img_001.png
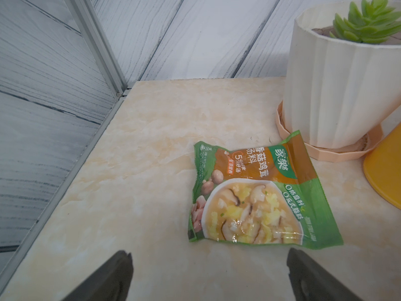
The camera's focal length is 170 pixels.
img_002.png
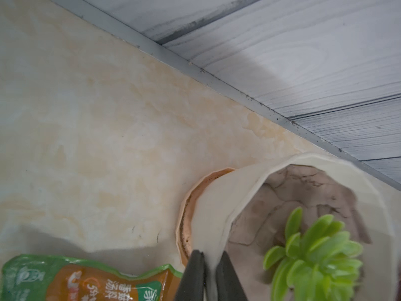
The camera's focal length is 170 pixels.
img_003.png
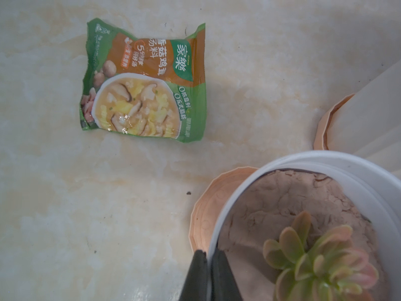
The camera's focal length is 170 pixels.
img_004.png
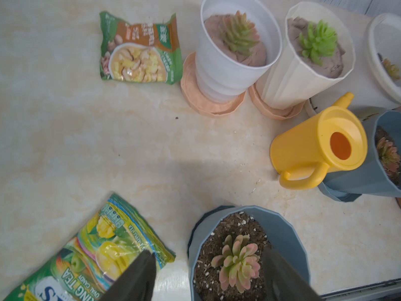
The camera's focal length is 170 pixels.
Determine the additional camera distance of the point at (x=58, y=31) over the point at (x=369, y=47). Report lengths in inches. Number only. 1.7
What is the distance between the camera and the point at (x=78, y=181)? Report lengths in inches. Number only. 10.5
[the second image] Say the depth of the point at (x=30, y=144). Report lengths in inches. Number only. 5.9
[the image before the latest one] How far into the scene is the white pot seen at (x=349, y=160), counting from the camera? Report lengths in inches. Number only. 3.5
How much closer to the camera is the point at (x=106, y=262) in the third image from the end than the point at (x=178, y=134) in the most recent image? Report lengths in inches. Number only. 6.0
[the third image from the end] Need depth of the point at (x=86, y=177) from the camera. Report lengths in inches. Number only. 6.5
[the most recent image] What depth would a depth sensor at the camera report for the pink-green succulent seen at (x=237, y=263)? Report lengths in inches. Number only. 8.1
